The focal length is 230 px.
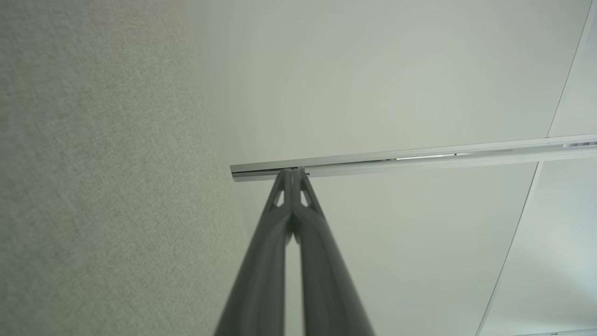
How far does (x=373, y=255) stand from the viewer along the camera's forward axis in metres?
0.833

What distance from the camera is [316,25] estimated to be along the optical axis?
57.9 cm

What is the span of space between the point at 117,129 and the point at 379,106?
62.6 centimetres

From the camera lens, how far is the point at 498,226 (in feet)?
2.528

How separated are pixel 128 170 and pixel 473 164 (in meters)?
0.864

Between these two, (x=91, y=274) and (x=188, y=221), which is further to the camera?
(x=188, y=221)

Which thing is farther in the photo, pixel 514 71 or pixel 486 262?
pixel 486 262

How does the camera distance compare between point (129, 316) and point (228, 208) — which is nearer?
point (129, 316)

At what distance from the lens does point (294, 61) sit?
61.8 cm

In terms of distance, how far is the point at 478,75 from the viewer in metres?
0.607

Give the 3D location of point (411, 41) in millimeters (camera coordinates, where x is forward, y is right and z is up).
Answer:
(582, 295, 309)

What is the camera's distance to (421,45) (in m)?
0.584

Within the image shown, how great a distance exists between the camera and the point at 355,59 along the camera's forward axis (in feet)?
1.993

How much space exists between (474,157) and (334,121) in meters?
0.442

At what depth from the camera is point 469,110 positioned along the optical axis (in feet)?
2.131

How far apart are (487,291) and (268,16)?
1282 millimetres

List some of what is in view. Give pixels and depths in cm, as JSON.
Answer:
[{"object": "pale wall", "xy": [396, 94], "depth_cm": 64.0}]

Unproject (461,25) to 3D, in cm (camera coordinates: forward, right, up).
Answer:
(55.9, 41.5, 34.4)
